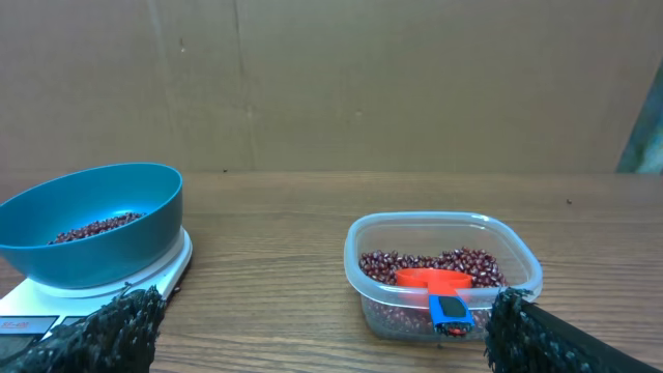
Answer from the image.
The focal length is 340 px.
The scale at (39, 306) lies to the gripper's left.
Along the tool axis, the scale at (39, 306) sits beyond the tool tip by 16.4 cm.
